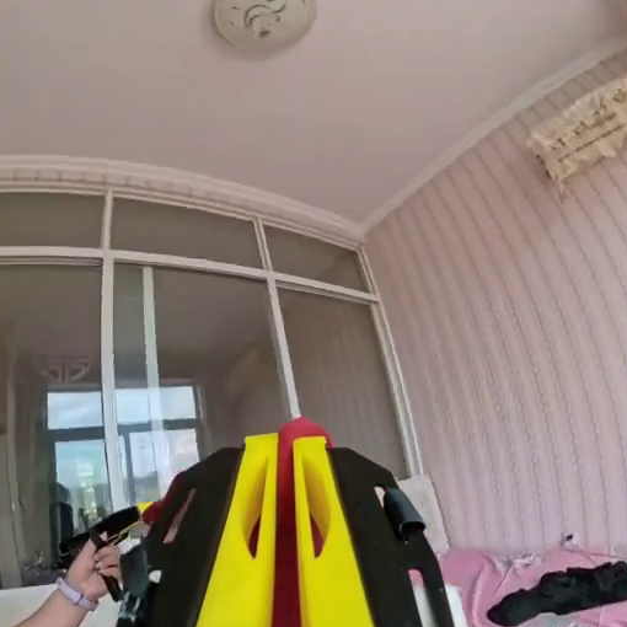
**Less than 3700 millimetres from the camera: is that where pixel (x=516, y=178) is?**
Yep.

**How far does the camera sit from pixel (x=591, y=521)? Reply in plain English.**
The depth is 1185 millimetres.

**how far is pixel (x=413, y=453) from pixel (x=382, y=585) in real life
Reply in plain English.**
2378 millimetres

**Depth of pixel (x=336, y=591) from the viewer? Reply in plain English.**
Roughly 52 millimetres from the viewpoint.

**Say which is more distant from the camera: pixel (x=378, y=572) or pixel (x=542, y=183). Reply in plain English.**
The farther one is pixel (x=542, y=183).

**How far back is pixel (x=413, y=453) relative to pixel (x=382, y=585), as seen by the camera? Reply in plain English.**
Looks like 2111 millimetres.

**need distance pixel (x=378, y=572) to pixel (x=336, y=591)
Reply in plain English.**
Estimated: 10 millimetres.

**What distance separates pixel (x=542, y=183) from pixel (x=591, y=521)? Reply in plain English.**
About 1776 millimetres apart.

